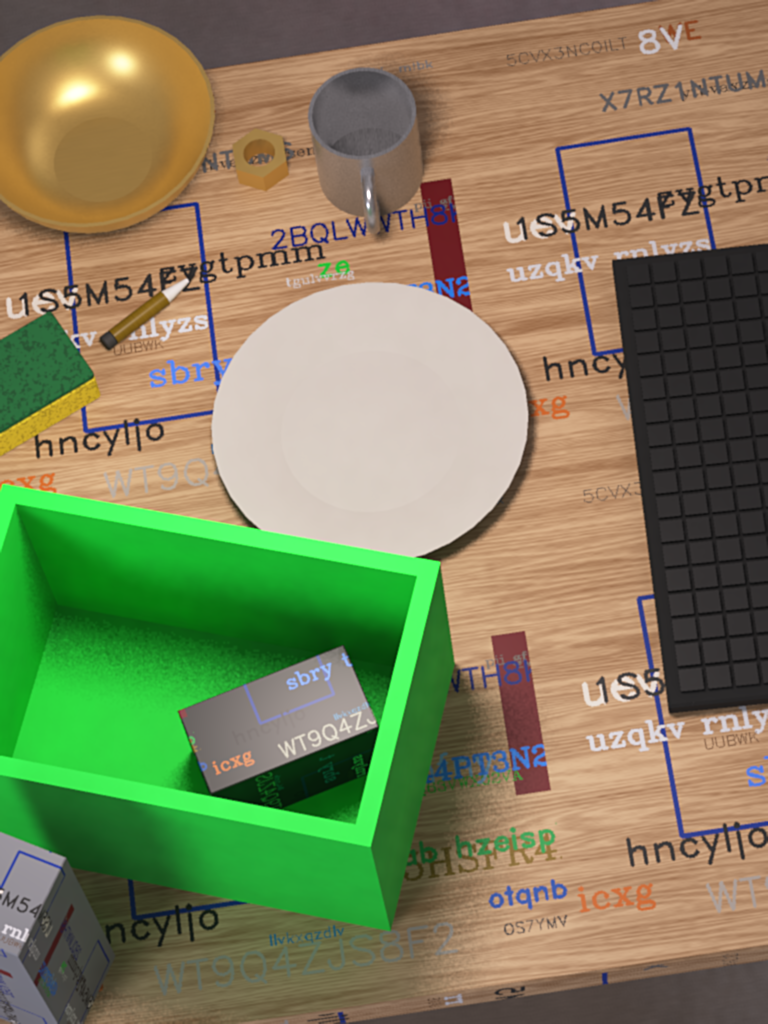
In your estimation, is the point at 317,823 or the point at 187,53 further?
the point at 187,53

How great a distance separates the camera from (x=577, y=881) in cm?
214.4

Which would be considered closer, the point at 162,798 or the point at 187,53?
the point at 162,798

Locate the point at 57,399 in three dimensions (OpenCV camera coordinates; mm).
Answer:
(-237, -82, 2298)

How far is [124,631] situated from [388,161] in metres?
0.396

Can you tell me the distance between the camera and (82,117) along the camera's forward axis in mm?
2434

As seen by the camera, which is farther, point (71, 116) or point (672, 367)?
point (71, 116)

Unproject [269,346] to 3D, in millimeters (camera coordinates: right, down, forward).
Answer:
(-84, -121, 2322)

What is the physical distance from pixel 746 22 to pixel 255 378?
479 millimetres

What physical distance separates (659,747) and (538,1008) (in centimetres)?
63.9

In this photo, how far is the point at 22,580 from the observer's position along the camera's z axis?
2158mm

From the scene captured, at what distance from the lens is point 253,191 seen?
2.399 metres

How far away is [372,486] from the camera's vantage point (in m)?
2.279

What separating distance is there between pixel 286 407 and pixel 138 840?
15.02 inches

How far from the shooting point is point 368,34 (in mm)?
3208

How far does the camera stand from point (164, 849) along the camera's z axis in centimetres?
208.9

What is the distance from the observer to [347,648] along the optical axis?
2207 mm
